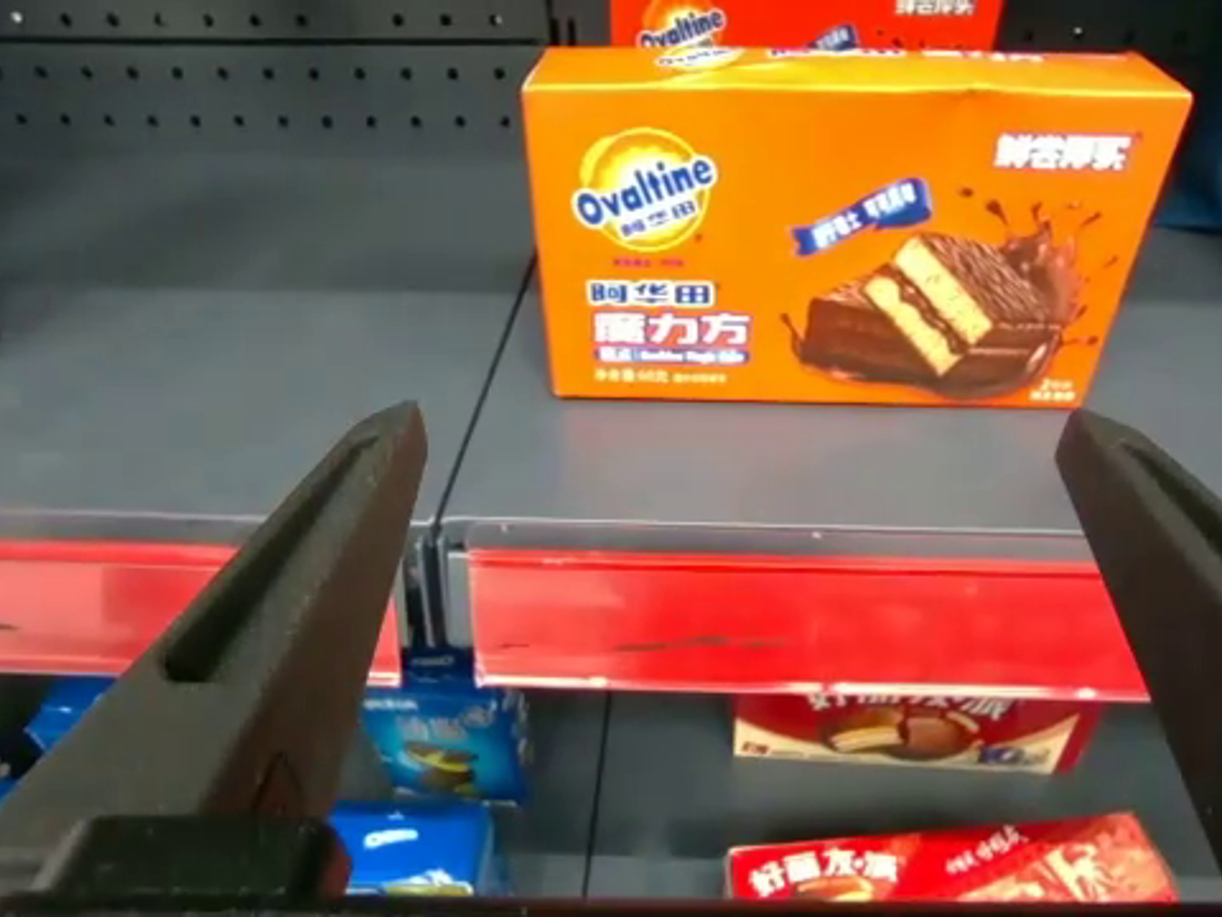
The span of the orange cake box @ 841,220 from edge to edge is 10.5 cm.
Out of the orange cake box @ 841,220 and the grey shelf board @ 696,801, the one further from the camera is the grey shelf board.
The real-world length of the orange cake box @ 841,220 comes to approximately 17.6 cm.
